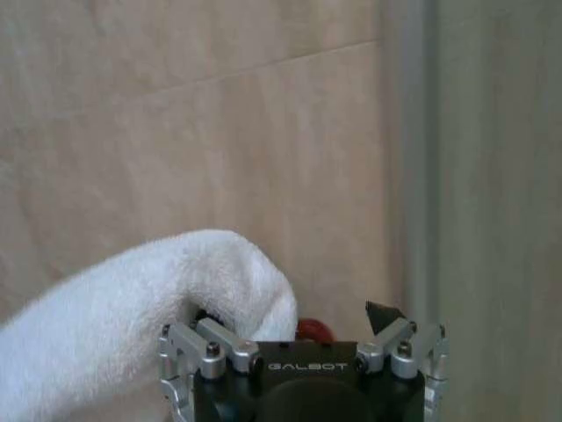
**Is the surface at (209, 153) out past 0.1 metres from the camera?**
Yes

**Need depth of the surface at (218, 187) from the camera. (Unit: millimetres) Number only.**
284

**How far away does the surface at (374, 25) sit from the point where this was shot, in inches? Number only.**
9.5

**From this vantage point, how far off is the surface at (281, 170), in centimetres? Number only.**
27.5

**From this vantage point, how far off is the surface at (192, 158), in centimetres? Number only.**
27.9

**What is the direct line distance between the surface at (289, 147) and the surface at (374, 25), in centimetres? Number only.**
10.6

